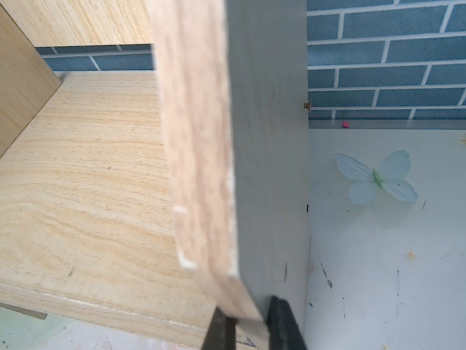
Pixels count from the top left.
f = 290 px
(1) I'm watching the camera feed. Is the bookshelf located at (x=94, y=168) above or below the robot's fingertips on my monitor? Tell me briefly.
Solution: In the image, the bookshelf located at (x=94, y=168) is above the robot's fingertips.
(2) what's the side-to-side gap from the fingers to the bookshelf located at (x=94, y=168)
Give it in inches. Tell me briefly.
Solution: Just about 3.7 inches left.
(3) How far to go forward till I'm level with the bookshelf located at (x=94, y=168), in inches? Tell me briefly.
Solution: Estimated 3.7 inches.
